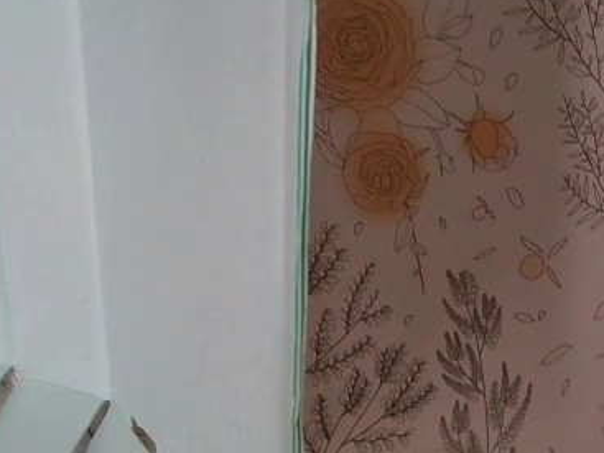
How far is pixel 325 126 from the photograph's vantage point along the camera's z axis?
21.9 centimetres

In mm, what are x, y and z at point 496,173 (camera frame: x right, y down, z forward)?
(67, -18, 228)

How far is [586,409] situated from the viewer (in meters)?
0.241

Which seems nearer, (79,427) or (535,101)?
(79,427)

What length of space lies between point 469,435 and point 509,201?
8.7 cm

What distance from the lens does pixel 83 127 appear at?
18.7cm

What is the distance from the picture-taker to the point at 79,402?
0.204 m

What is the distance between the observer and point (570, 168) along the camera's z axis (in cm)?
23.2

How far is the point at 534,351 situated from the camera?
0.775 ft

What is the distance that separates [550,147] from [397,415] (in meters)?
0.110

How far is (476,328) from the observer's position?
0.762ft

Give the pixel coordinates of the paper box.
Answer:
(175, 165)

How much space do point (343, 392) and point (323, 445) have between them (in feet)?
0.067

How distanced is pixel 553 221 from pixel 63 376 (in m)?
0.178

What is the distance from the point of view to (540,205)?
23.2 cm

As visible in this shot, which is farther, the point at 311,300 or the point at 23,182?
the point at 311,300

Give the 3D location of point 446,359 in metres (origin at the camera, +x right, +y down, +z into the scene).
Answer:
(0.052, 0.049, 0.232)
